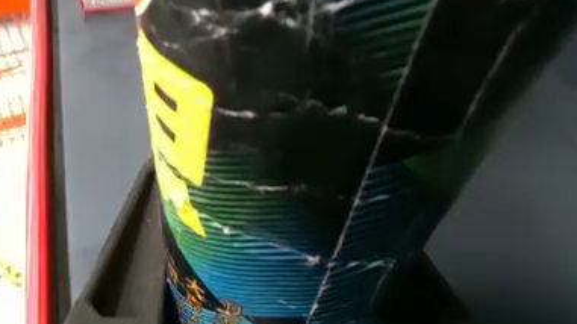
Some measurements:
- farther from camera (the point at x=52, y=190 vs the point at x=542, y=137): the point at x=542, y=137
- camera-to-point at x=102, y=161 distance: 24 cm
- the point at x=94, y=226 depth (from camera): 21 cm
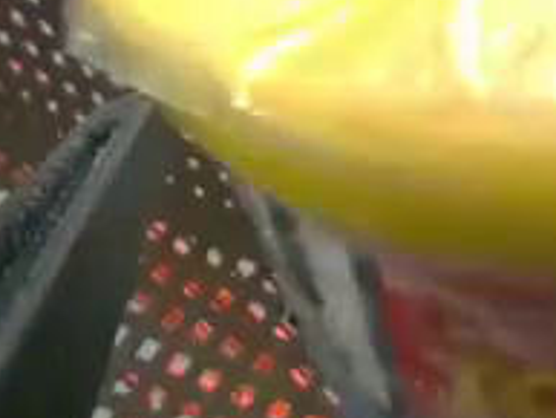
- farther from camera (the point at x=70, y=286 vs the point at x=125, y=390): the point at x=125, y=390
- camera-to-point at x=70, y=56 distance: 27 cm
- the point at x=171, y=307 depth (from camera): 28 cm
